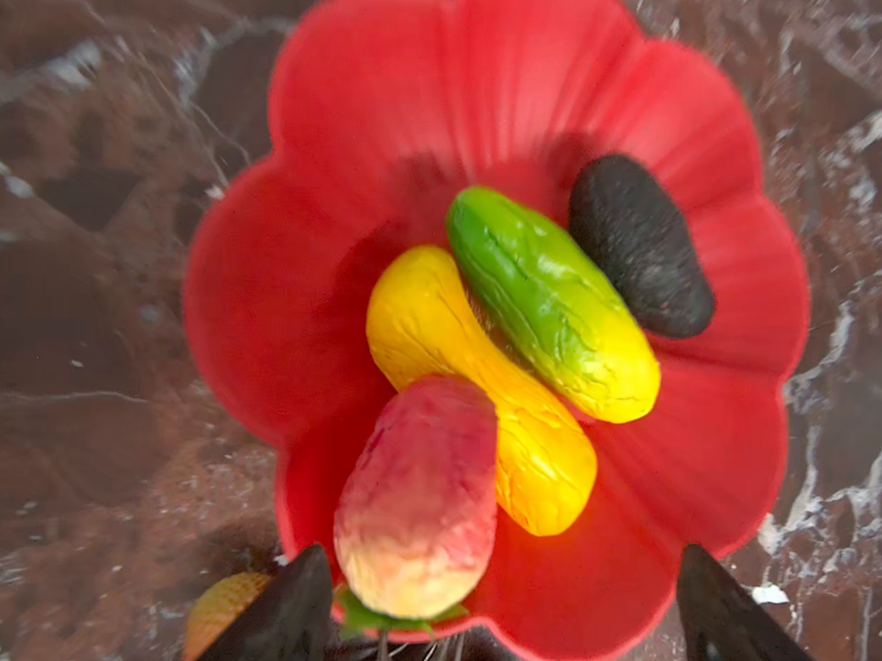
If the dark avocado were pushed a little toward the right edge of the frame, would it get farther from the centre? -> yes
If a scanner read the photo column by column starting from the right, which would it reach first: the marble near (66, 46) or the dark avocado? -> the dark avocado
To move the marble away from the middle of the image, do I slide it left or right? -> left
